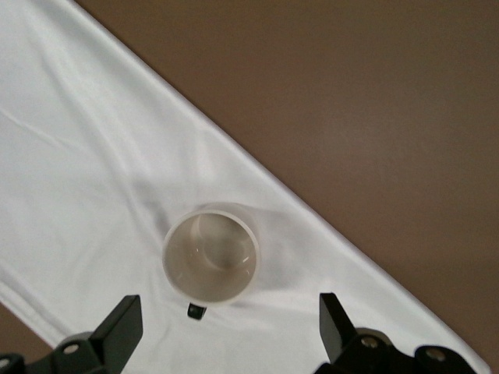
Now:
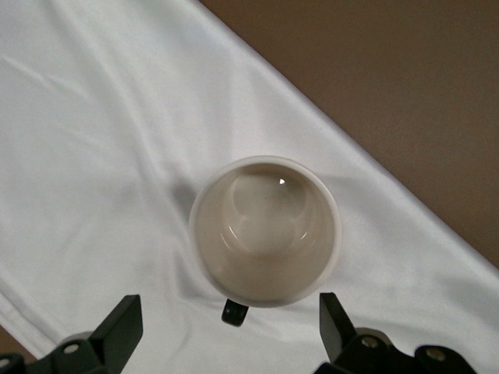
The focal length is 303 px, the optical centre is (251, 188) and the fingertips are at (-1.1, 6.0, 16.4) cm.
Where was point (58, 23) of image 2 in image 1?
[65, 99]
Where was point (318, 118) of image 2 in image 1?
[259, 169]
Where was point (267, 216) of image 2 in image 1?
[223, 241]
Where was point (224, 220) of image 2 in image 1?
[192, 244]
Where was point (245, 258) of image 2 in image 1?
[207, 271]
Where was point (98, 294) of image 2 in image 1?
[100, 300]
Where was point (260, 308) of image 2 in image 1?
[214, 307]
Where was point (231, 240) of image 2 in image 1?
[197, 258]
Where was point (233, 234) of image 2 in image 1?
[199, 254]
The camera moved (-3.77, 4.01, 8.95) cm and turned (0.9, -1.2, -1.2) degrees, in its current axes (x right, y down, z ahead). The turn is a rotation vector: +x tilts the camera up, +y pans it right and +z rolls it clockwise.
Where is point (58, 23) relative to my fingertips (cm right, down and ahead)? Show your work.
In image 1: (65, 99)
Lens distortion: small
With the camera's turn undone = (65, 99) rotated by (-0.9, 1.2, 1.2) degrees = (76, 101)
Parallax in y = 101 - 23 = 78 px
Pixels from centre = 101 - 188 = -87 px
Depth = (focal length * move down - pixels from centre * move ahead) / parallax = (303 * 4.01 - (-87) * 8.95) / 78 = (1215.03 - (-778.65)) / 78 = 1993.68 / 78 = 25.6 cm
Right of the camera: about -16.5 cm
Down from the camera: about -14.1 cm
Offset = (right, down, depth) - fingertips = (-16.5, -14.1, 25.6) - (-1.1, 6.0, 16.4) = (-15.4, -20.1, 9.2) cm
Between the fingers? no
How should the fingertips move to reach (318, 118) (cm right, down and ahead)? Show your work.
In image 1: (259, 169)
Lens distortion: small
With the camera's turn undone = (259, 169) rotated by (-0.9, 1.2, 1.2) degrees = (266, 174)
Parallax in y = 174 - 118 = 56 px
Pixels from centre = 174 - 188 = -14 px
Depth = (focal length * move down - pixels from centre * move ahead) / parallax = (303 * 4.01 - (-14) * 8.95) / 56 = (1215.03 - (-125.3)) / 56 = 1340.33 / 56 = 23.9 cm
Right of the camera = (x - centre x) * depth / focal length = (318 - 251) * 23.9 / 303 = 5.3 cm
Down from the camera = (y - centre y) * depth / focal length = (118 - 188) * 23.9 / 303 = -5.5 cm
Offset = (right, down, depth) - fingertips = (5.3, -5.5, 23.9) - (-1.1, 6.0, 16.4) = (6.4, -11.5, 7.5) cm
Between the fingers? no
